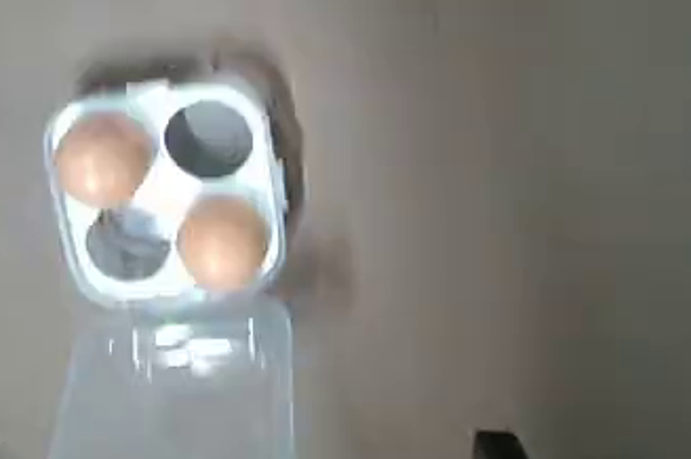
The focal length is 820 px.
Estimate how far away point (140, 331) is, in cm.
41.9
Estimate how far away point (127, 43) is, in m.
0.39
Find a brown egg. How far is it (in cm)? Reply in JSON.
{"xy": [224, 230], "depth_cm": 37.4}
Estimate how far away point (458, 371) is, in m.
0.44
